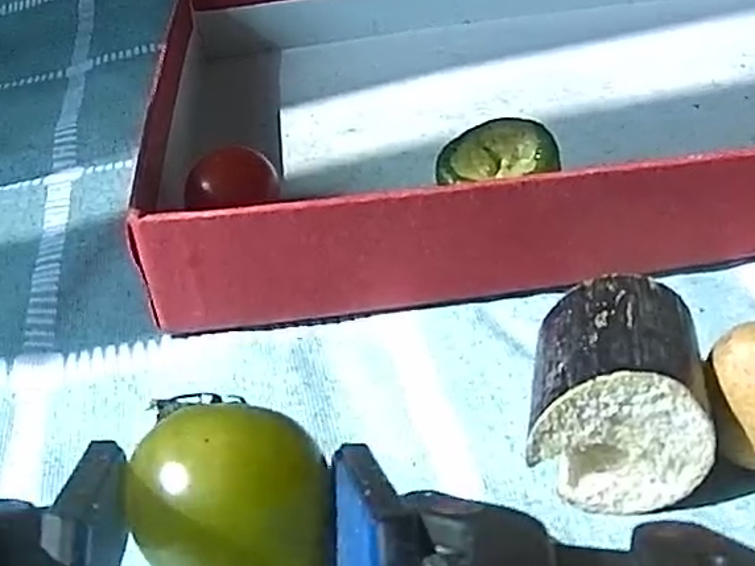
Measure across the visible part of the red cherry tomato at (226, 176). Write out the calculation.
Actual size ≈ 2.5 cm
Edges: (186, 176), (279, 176)
Size in the image = 279 - 186 = 93 px
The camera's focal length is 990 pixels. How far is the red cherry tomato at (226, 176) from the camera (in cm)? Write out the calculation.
Distance from the camera = focal length · actual size / size in the image = 990 · 2.5 / 93 = 26.6 cm
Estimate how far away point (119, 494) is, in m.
0.136
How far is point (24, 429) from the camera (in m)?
0.222
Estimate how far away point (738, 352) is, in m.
0.168
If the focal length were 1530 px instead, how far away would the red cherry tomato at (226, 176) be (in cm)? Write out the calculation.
Distance from the camera = focal length · actual size / size in the image = 1530 · 2.5 / 93 = 41.1 cm
